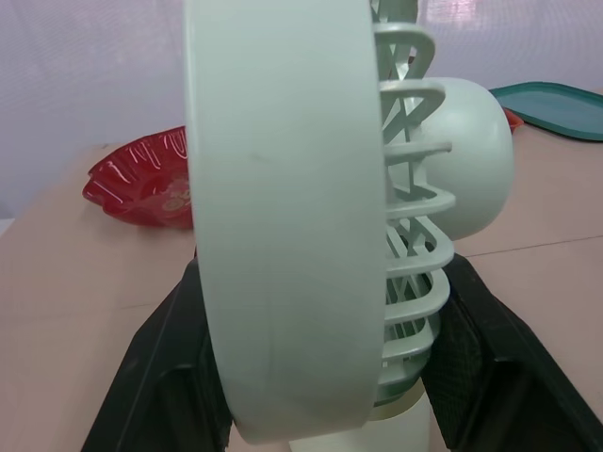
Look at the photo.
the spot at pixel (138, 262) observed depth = 13.4in.
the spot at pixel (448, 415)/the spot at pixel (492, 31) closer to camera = The spot at pixel (448, 415).
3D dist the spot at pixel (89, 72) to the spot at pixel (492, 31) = 29.7in.
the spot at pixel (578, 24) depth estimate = 28.0in.
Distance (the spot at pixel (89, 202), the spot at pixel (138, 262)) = 5.9in.
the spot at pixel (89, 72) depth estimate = 25.9in.
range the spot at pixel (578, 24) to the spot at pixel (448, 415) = 36.4in.
